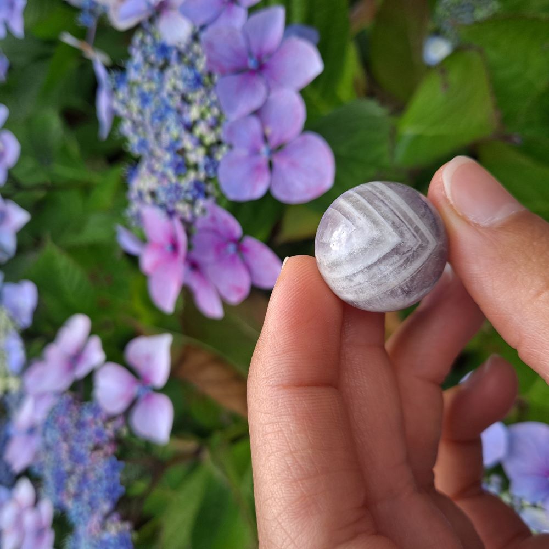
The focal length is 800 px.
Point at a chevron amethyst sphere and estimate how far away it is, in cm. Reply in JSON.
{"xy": [381, 246], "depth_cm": 16.2}
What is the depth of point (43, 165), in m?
0.274
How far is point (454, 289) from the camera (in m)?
0.205
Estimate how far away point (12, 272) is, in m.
0.288
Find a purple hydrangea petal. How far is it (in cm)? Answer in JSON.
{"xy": [104, 100], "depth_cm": 22.7}
